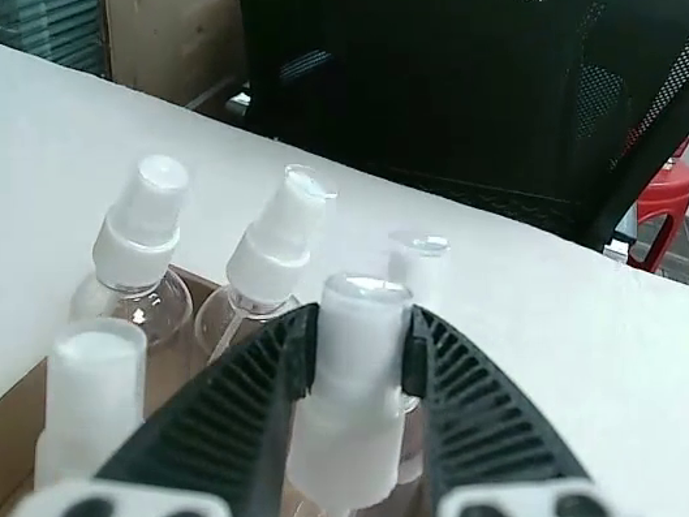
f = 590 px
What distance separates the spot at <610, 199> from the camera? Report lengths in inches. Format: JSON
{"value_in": 22.2}

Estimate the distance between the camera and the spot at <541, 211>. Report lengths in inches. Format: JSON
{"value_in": 23.7}

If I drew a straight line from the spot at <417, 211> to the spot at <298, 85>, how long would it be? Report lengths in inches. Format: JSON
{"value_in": 9.0}

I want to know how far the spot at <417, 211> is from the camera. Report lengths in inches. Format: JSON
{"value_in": 17.2}

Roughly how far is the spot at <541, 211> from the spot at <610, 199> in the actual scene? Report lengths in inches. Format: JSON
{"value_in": 2.7}

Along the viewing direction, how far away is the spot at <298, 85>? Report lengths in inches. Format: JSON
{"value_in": 23.2}

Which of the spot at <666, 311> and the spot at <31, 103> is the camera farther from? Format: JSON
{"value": "spot at <31, 103>"}

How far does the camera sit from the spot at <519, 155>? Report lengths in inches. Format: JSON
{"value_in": 21.9}

